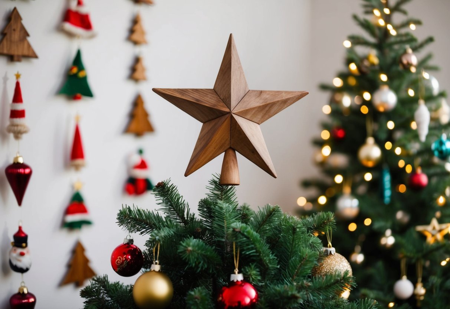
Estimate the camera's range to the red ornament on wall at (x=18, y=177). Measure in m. 1.18
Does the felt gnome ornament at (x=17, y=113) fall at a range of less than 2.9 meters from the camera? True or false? True.
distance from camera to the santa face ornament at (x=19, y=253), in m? 1.17
